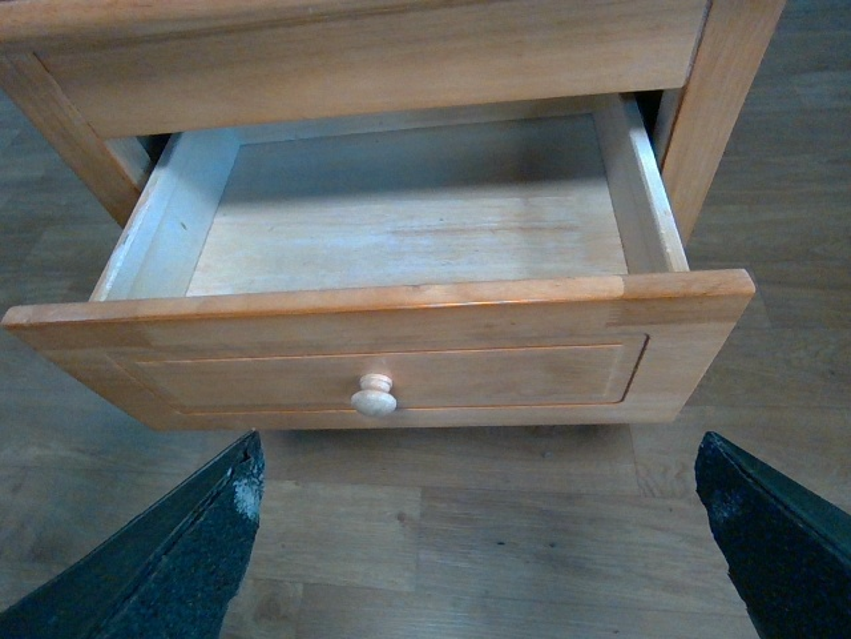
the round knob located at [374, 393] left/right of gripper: Left.
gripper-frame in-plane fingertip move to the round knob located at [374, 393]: Left 38 millimeters / down 112 millimeters.
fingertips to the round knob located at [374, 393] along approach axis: 163 millimeters.
